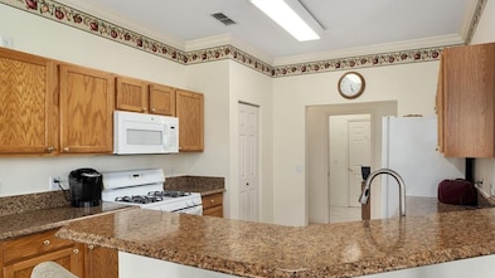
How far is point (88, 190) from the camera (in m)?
2.678
